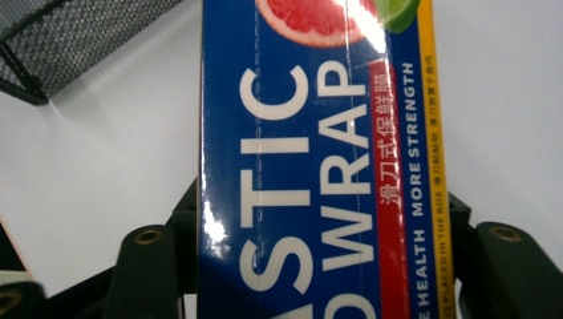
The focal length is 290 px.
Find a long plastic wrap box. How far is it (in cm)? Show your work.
Position in the image: (319, 165)
Edges: (199, 159), (442, 159)
Size in pixels = 442 − 199 = 243 px
Real size ≈ 6.2 cm
Distance = focal length × real size ÷ size in pixels = 290 × 6.2 ÷ 243 = 7.4 cm
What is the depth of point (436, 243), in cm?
7.1
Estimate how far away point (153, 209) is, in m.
0.188
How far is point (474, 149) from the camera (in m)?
0.191
